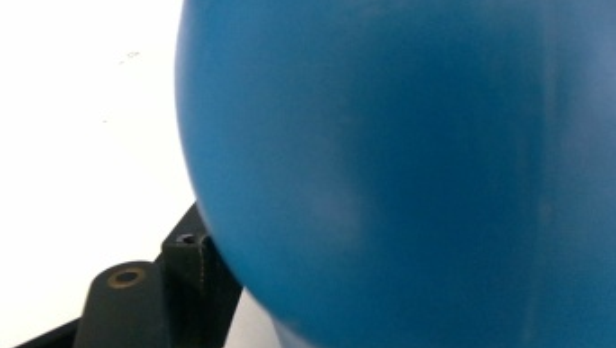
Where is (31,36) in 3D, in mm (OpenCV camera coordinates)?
(-201, -100, 292)

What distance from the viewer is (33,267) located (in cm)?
19.4

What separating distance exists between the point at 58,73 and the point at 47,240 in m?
0.128

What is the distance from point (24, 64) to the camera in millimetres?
276

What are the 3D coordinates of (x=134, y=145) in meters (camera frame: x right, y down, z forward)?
(-0.102, -0.017, 0.234)

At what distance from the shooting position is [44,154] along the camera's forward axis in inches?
9.14

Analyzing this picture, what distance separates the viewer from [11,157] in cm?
23.2

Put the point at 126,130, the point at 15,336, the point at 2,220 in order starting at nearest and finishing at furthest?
the point at 15,336 → the point at 2,220 → the point at 126,130

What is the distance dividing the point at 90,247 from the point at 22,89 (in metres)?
0.136

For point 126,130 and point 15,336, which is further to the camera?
point 126,130

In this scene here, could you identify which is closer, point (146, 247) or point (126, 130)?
point (146, 247)

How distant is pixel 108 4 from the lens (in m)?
0.311

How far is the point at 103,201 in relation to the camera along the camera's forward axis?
214 mm

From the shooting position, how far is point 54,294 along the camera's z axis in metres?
0.186

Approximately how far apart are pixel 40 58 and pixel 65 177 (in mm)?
112

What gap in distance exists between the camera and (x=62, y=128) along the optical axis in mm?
243

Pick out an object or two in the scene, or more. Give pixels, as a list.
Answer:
- blue bottle (443, 161)

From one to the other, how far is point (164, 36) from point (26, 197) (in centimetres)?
14.2
